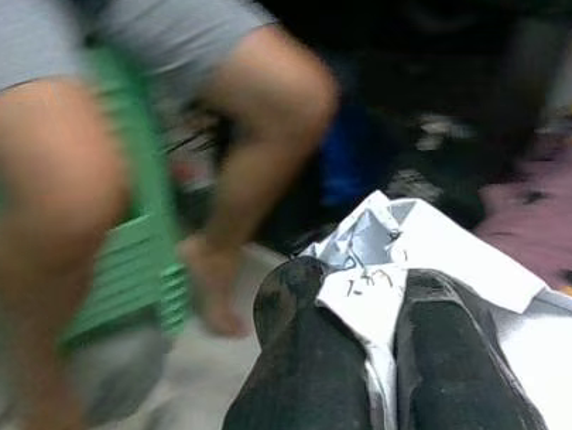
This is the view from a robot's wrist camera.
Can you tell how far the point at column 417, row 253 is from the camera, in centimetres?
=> 9.4
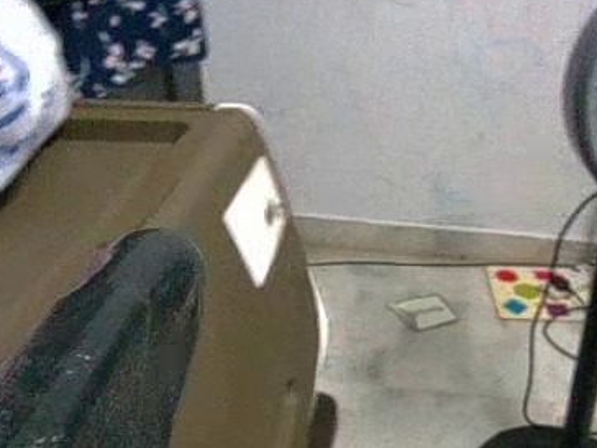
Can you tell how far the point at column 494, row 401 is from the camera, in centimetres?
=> 114.4
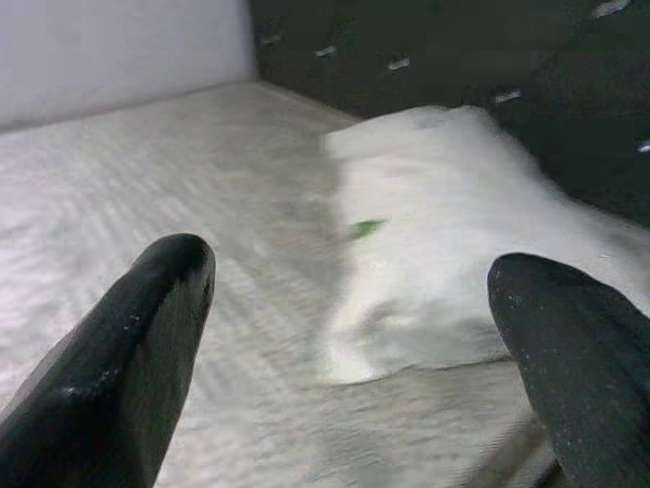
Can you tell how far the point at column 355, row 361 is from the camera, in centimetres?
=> 52.0
